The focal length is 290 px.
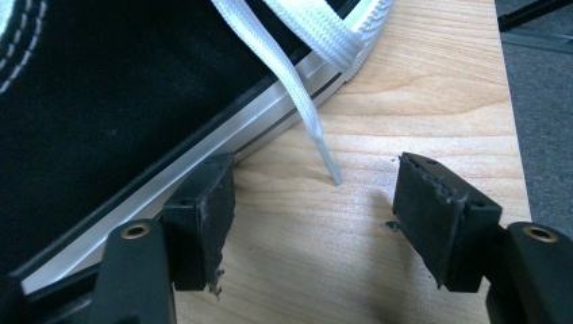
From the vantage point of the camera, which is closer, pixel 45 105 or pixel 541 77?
pixel 45 105

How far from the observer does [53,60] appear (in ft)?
0.205

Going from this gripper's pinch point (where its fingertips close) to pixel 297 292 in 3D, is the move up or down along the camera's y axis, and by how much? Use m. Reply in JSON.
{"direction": "down", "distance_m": 0.035}

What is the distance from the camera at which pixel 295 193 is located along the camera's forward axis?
0.373 feet

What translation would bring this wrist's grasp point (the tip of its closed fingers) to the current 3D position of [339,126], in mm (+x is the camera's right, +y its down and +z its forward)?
(15, -24, 16)

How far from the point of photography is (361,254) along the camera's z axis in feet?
0.335

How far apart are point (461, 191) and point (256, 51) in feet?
0.220

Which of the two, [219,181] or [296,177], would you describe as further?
[296,177]

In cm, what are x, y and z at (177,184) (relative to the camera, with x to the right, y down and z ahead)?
(-3.0, 0.6, 8.3)

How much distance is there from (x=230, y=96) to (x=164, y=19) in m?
0.028

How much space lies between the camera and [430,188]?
73 mm

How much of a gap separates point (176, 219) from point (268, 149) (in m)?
0.065

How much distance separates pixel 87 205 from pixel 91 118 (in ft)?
0.083

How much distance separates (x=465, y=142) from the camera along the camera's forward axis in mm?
123

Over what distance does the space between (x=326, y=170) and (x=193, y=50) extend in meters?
0.066

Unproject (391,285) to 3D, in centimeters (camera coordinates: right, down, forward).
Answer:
(3.5, 4.1, 9.7)

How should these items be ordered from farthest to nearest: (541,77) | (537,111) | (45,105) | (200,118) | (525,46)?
1. (525,46)
2. (541,77)
3. (537,111)
4. (200,118)
5. (45,105)

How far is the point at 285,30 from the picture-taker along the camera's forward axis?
0.091 m

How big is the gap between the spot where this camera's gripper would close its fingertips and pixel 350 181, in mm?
17

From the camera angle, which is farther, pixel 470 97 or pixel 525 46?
pixel 525 46

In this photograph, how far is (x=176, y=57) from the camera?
0.078m

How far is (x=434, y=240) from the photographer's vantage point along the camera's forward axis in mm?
72

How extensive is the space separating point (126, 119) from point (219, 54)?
0.031m

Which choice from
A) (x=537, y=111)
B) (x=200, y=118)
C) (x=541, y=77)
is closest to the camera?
(x=200, y=118)

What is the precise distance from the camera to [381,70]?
143 mm

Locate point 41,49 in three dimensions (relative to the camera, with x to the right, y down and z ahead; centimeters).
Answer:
(-5.1, -2.4, 6.0)

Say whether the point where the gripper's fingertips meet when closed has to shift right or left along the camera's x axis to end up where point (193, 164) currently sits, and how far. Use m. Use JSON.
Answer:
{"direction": "left", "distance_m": 0.035}
